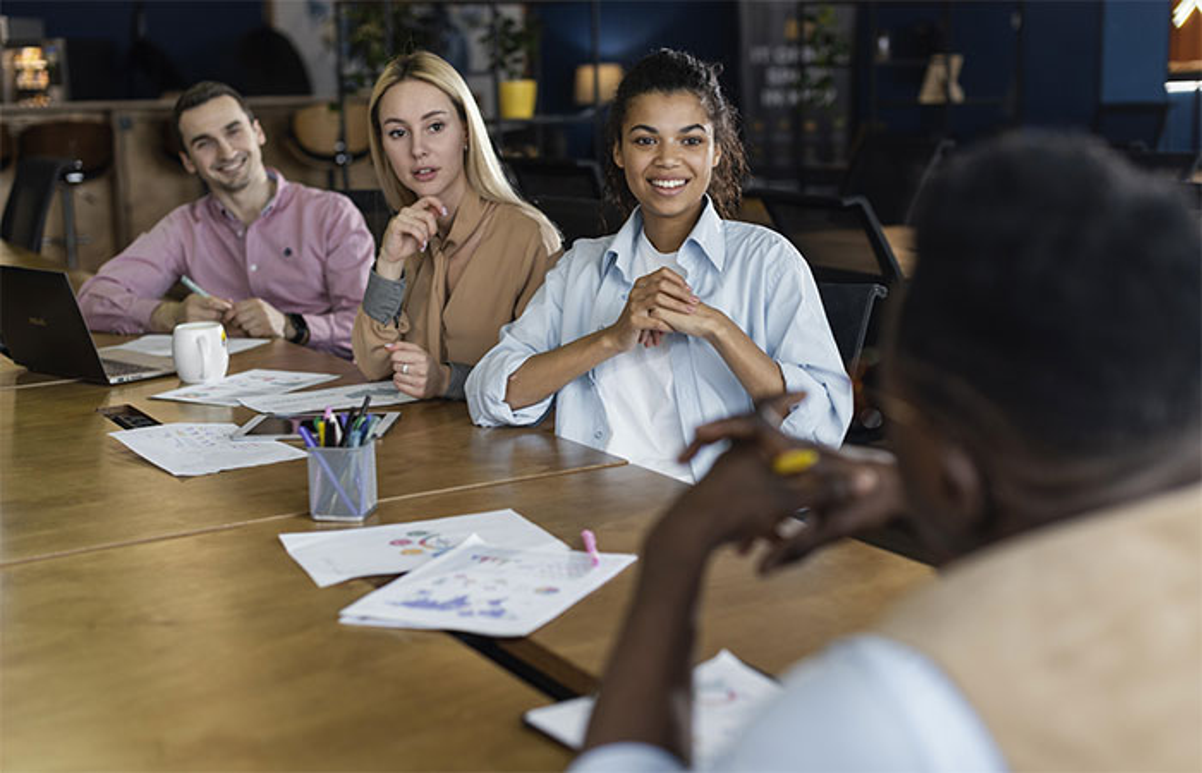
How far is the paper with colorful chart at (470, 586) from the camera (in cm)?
134.3
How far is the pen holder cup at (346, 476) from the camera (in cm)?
161.8
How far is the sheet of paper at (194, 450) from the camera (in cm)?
199.9
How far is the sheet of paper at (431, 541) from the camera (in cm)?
151.6
